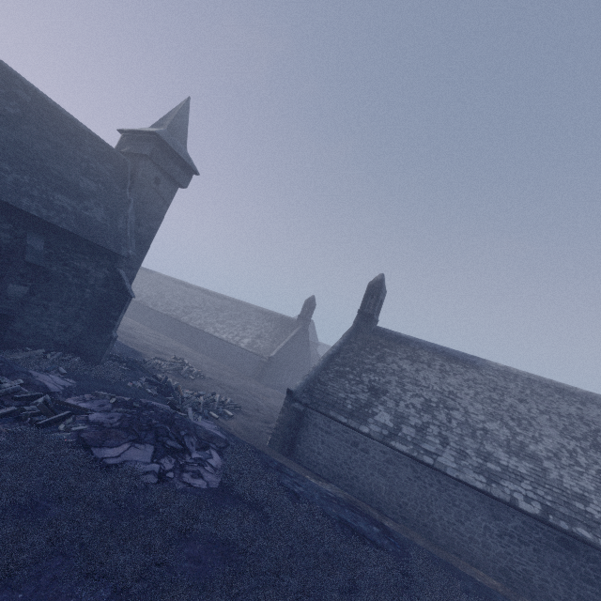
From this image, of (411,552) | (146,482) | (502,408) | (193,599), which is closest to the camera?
(193,599)

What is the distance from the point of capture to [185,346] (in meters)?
41.9

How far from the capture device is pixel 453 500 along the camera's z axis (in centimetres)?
1284

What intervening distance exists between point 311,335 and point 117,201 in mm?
49462

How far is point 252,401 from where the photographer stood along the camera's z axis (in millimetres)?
25016

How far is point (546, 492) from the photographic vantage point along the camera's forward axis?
12305mm

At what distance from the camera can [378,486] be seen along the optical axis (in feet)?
46.2

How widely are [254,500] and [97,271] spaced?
15074 millimetres

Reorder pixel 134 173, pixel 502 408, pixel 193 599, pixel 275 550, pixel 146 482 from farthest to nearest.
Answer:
pixel 134 173 → pixel 502 408 → pixel 146 482 → pixel 275 550 → pixel 193 599

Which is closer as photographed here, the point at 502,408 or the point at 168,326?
the point at 502,408

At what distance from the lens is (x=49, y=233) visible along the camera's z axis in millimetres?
15109

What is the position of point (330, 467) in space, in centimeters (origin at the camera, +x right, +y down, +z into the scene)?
(149, 841, 1516)

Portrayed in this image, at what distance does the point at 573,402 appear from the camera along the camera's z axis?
16.5 m

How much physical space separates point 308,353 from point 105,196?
33.4m

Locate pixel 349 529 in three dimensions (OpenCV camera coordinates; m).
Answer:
(1.85, 8.57, 11.26)

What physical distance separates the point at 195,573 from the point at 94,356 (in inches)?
580

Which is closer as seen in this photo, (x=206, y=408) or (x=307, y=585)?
(x=307, y=585)

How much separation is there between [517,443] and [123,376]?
70.1 feet

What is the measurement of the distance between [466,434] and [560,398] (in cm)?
677

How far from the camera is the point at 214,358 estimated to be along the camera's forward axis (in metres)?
39.6

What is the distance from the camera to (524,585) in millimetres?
11281

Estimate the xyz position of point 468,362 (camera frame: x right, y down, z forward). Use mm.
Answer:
(10755, 3947, 19281)

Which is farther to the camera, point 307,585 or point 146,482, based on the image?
point 146,482
